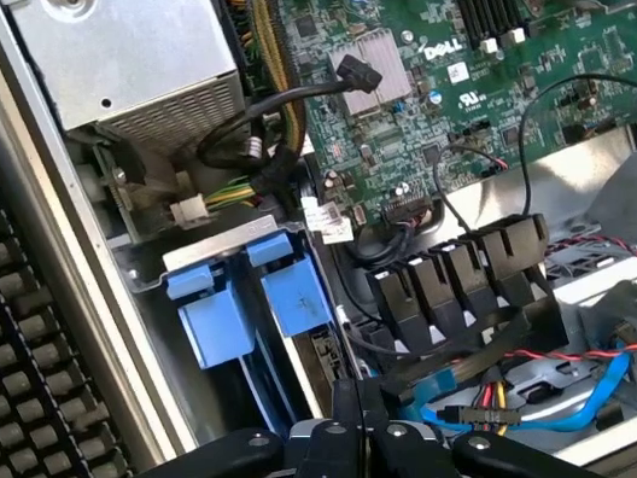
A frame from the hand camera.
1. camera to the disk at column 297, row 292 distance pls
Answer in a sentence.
Its depth is about 185 mm.
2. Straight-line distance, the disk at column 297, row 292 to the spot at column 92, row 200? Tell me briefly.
Just about 81 mm.
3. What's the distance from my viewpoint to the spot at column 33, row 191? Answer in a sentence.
Its depth is about 317 mm.
